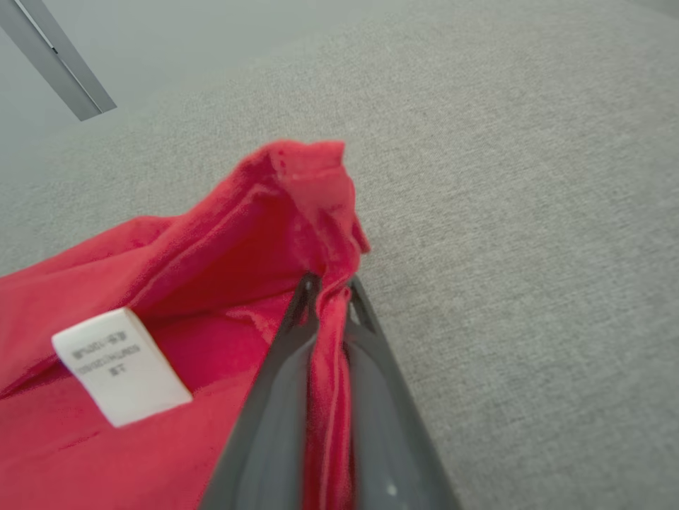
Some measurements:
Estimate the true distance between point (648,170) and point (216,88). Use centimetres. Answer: 27.2 cm
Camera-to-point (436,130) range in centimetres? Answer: 17.7 cm
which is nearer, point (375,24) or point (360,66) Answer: Point (360,66)
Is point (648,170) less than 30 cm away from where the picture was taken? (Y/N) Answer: Y
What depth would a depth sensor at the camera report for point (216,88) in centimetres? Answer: 26.9 cm
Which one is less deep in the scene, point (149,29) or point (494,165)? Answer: Point (494,165)
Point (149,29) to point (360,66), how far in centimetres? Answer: 48.8 cm
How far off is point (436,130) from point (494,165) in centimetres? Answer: 3.6 cm
